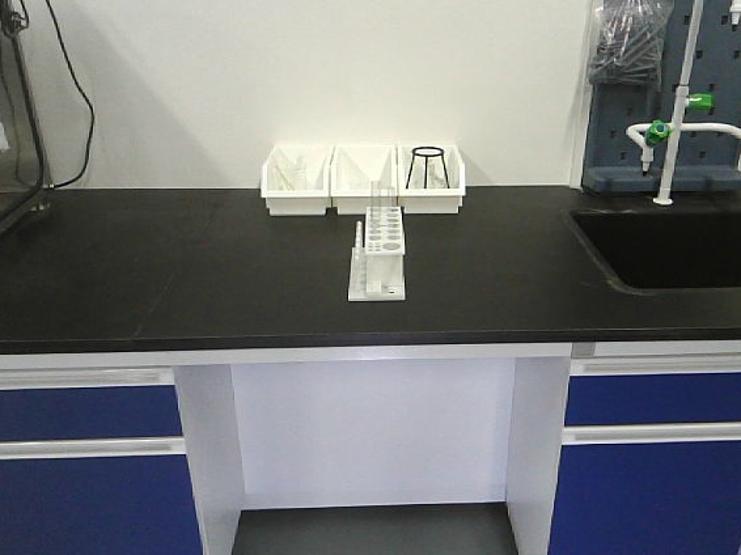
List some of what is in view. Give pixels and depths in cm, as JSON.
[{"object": "clear glass beaker", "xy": [296, 164], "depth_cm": 163.2}, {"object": "grey pegboard drying rack", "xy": [687, 128], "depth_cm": 154.4}, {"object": "black metal tripod stand", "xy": [440, 153], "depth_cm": 164.1}, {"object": "clear bag of black pegs", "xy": [631, 16], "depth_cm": 151.0}, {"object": "clear acrylic enclosure", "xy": [16, 183], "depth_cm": 162.5}, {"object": "black hanging cable", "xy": [80, 72], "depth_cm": 156.1}]
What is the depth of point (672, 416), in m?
1.156
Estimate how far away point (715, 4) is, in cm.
150.3
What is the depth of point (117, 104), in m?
1.613
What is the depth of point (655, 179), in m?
1.613
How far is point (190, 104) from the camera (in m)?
1.618
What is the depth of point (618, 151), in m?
1.659
